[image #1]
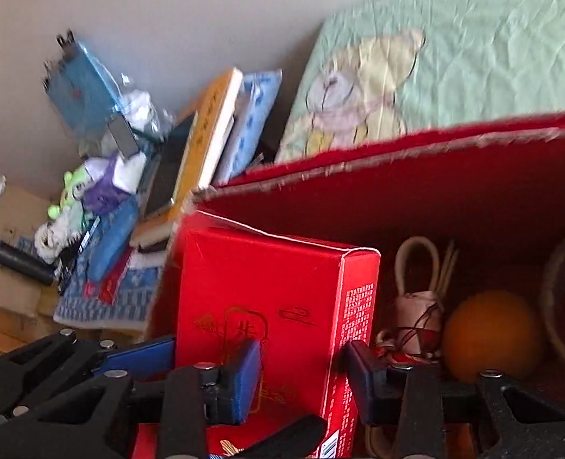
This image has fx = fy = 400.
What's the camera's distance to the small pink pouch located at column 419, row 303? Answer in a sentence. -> The estimated depth of the small pink pouch located at column 419, row 303 from the camera is 204 millimetres.
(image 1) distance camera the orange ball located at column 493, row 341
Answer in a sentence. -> Looking through the camera, the orange ball located at column 493, row 341 is about 177 millimetres away.
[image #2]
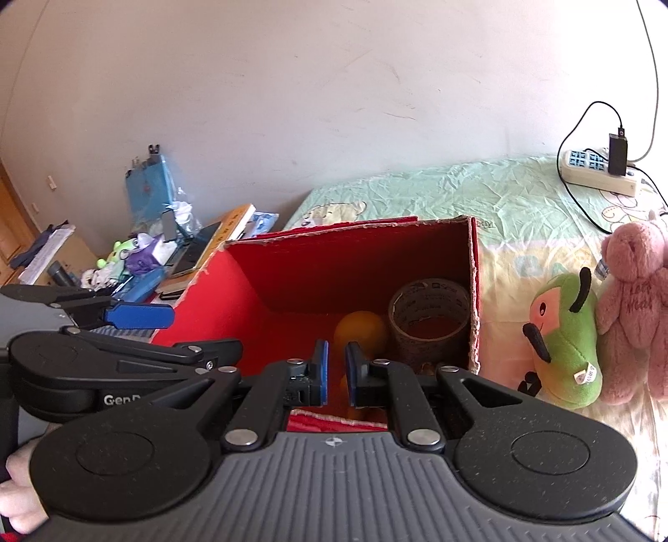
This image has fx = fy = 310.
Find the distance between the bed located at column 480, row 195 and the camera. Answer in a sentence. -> By my estimate, the bed located at column 480, row 195 is 506 millimetres from the camera.
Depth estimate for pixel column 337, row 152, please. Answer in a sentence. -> The estimated depth of pixel column 337, row 152 from the camera is 690 millimetres.
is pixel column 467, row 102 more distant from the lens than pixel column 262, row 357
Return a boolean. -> true
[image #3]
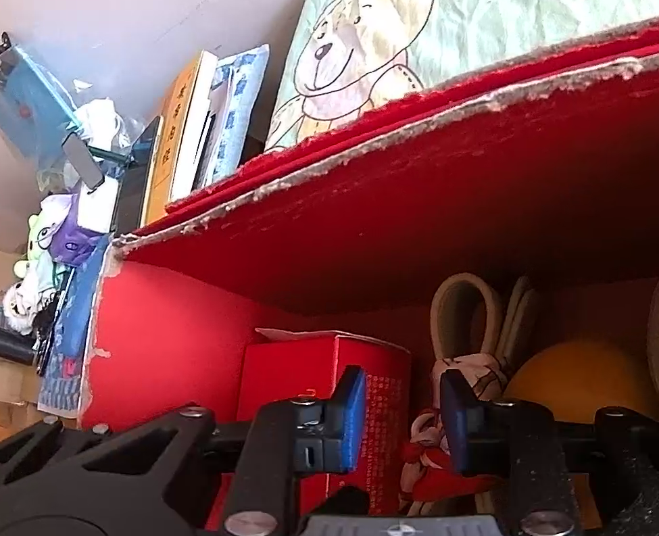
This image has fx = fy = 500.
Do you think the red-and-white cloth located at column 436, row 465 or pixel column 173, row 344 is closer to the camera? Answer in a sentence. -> For the red-and-white cloth located at column 436, row 465 versus pixel column 173, row 344, closer to the camera is the red-and-white cloth located at column 436, row 465.
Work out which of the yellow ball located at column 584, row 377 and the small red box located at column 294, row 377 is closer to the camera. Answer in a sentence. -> Weighing the yellow ball located at column 584, row 377 against the small red box located at column 294, row 377 for camera distance, the nearer is the yellow ball.
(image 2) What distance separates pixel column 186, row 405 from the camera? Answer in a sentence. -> Pixel column 186, row 405 appears at a camera distance of 72 millimetres.
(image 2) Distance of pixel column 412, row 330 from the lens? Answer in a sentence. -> The z-distance from the camera to pixel column 412, row 330 is 342 millimetres.
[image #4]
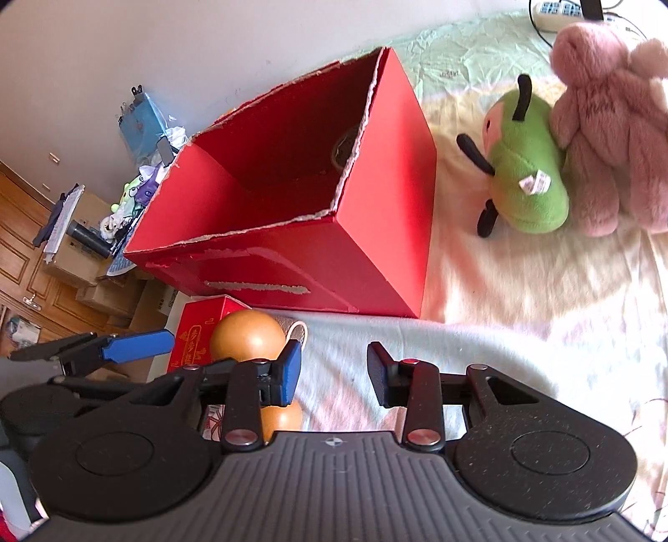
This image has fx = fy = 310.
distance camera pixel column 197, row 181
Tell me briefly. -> The depth of pixel column 197, row 181 is 381 millimetres.
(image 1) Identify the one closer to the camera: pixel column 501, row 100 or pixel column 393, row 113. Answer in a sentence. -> Of pixel column 501, row 100 and pixel column 393, row 113, nearest the camera position is pixel column 501, row 100.
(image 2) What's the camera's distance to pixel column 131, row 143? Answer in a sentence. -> The z-distance from the camera to pixel column 131, row 143 is 815 millimetres.
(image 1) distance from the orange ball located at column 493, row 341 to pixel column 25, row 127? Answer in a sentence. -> The distance from the orange ball located at column 493, row 341 to pixel column 25, row 127 is 1349 millimetres.
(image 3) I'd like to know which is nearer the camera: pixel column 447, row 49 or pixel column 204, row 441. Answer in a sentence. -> Of pixel column 447, row 49 and pixel column 204, row 441, the camera is closer to pixel column 204, row 441.
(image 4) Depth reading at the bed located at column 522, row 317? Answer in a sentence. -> The camera's distance to the bed located at column 522, row 317 comes out to 187 millimetres.
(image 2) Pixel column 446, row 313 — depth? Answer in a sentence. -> The distance between the lens and pixel column 446, row 313 is 332 millimetres.
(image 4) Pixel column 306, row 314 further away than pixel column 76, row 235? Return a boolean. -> false
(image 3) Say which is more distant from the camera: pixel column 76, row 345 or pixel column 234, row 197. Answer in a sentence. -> Of the two, pixel column 76, row 345 and pixel column 234, row 197, the farther is pixel column 76, row 345.
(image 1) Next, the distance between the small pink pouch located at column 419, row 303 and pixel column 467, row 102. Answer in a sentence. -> The 3D distance between the small pink pouch located at column 419, row 303 and pixel column 467, row 102 comes to 213 millimetres.
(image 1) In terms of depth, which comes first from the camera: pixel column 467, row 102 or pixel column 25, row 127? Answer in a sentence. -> Measured from the camera, the closer of pixel column 467, row 102 and pixel column 25, row 127 is pixel column 467, row 102.
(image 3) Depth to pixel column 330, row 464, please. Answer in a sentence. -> Measured from the camera, pixel column 330, row 464 is 92 millimetres away.
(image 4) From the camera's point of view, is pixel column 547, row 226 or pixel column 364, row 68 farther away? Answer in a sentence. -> Of pixel column 364, row 68 and pixel column 547, row 226, the one with the larger depth is pixel column 364, row 68.
